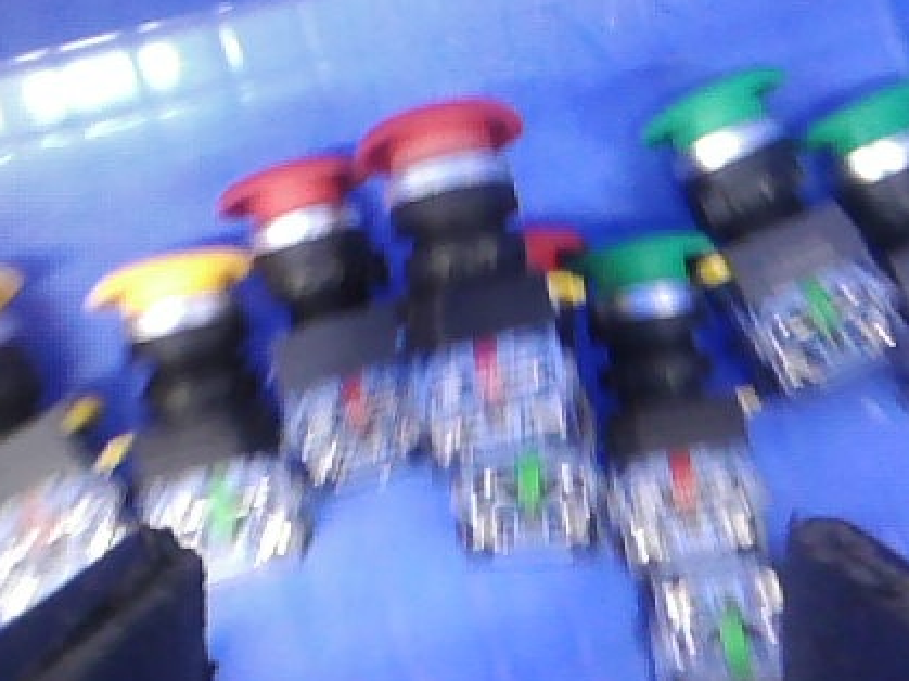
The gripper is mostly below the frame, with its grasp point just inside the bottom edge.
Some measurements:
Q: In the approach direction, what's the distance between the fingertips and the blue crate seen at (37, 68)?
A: about 18.8 centimetres
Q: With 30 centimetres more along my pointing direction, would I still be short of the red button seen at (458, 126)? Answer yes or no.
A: no
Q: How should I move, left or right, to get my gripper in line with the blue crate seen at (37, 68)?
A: left
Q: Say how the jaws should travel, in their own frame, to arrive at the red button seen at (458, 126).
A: left by 0.3 centimetres, up by 3.7 centimetres, forward by 13.6 centimetres
